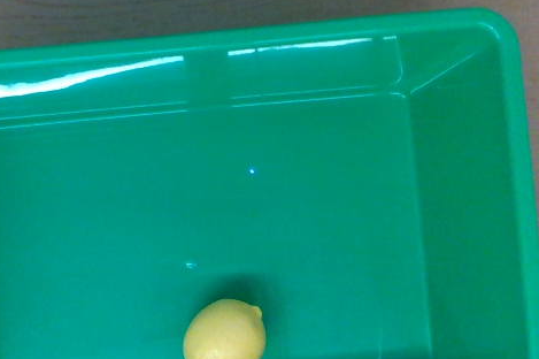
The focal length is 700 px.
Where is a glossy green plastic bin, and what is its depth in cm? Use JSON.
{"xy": [40, 209], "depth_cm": 53.4}
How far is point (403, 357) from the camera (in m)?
0.525
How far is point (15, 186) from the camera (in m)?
0.534
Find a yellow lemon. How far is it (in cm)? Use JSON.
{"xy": [226, 336], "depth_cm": 47.7}
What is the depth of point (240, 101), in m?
0.523
